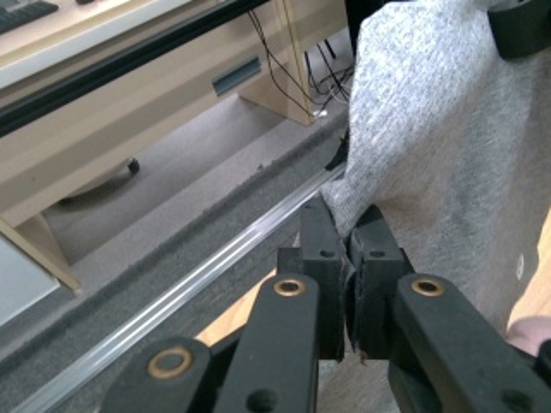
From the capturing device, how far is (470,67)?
12.7cm

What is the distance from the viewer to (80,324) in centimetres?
124.0

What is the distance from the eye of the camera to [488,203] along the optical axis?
0.524 feet

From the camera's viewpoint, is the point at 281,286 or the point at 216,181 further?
the point at 216,181

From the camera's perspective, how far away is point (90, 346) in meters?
1.170

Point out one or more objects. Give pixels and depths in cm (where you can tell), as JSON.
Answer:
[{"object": "grey cap", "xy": [457, 129]}, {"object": "light wood desk", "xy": [107, 112], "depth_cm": 116.6}]

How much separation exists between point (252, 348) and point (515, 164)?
159 millimetres

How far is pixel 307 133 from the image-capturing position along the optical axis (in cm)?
165.3

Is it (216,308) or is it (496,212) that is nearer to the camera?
(496,212)

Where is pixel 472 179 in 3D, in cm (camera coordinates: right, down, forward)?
(8.6, -1.2, 15.7)

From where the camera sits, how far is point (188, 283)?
123.6cm

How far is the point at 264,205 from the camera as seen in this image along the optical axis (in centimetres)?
140.3

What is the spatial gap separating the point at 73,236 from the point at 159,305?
1.981ft

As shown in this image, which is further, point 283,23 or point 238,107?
point 238,107

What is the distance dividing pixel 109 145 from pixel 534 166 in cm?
124.0

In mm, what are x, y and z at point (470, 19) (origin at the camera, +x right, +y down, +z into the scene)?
(71, -68, 131)

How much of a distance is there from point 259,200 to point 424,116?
132.1cm

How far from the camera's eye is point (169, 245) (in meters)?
1.384
